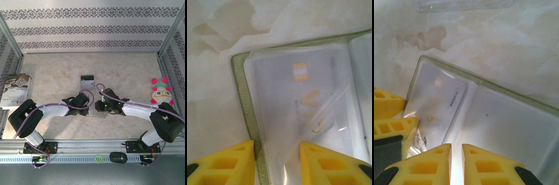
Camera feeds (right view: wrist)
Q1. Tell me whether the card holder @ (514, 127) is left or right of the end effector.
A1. In the photo, the card holder @ (514, 127) is found to the right of the gripper.

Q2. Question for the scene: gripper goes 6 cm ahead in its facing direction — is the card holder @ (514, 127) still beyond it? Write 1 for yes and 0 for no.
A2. 0

